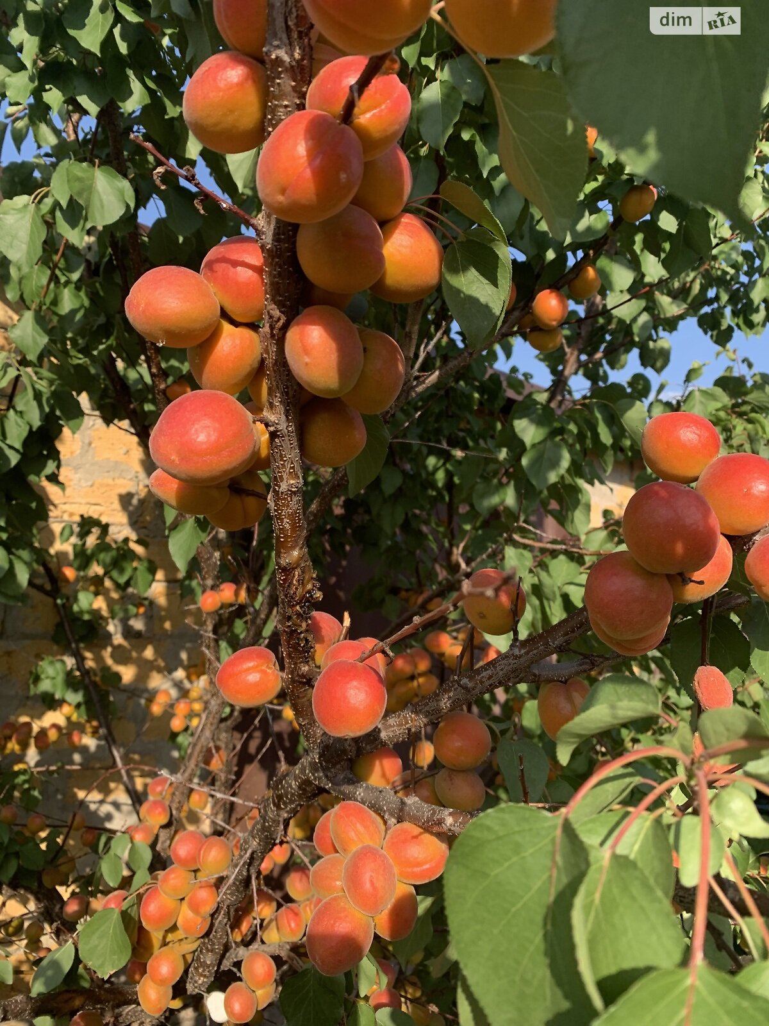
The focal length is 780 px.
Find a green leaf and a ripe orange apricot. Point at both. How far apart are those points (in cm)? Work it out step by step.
Green leaf: pixel (539, 138), depth ~ 33.9 cm
Ripe orange apricot: pixel (309, 167), depth ~ 32.2 cm
Difference in the image plane ~ 10.1 cm
Depth difference = 33.9 - 32.2 = 1.7 cm
Distance = sqrt(difference in the image plane**2 + depth difference**2) = sqrt(10.1**2 + 1.7**2) = 10.2 cm
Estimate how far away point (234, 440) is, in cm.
42.4
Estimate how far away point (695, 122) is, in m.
0.254
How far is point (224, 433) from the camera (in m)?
0.420
